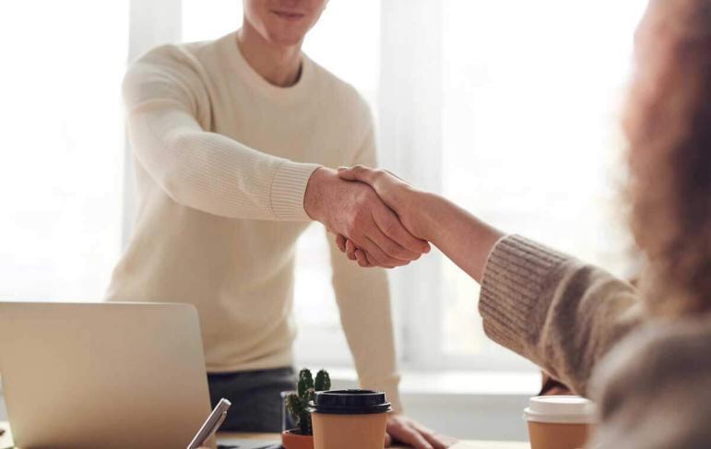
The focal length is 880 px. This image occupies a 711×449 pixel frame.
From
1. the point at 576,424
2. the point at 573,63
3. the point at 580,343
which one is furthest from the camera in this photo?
the point at 573,63

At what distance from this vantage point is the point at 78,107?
3.22m

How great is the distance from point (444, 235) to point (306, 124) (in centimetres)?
95

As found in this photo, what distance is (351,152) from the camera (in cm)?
218

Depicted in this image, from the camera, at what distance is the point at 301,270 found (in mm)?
3139

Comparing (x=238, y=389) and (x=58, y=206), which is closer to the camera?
(x=238, y=389)

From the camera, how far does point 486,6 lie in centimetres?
308

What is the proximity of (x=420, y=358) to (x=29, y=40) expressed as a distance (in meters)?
1.85

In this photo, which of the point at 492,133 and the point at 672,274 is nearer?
the point at 672,274

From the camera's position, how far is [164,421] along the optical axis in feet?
4.53

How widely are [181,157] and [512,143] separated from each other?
61.9 inches

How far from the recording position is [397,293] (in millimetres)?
3127

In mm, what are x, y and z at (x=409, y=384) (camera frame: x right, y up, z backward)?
(179, -524, -2893)

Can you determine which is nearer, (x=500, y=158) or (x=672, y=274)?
(x=672, y=274)

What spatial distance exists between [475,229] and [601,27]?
77.2 inches

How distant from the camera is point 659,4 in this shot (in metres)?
0.65

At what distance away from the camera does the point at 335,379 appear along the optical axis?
288 cm

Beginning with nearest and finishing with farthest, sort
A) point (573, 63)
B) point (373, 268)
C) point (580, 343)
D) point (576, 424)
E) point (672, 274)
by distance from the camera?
1. point (672, 274)
2. point (580, 343)
3. point (576, 424)
4. point (373, 268)
5. point (573, 63)

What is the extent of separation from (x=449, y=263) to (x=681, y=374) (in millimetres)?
2648

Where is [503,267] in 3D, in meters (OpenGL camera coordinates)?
(0.16, -0.05, -0.97)

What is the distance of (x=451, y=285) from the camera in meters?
3.11

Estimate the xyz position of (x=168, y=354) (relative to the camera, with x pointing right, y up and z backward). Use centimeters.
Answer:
(-29, -20, -137)

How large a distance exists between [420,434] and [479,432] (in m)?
1.31
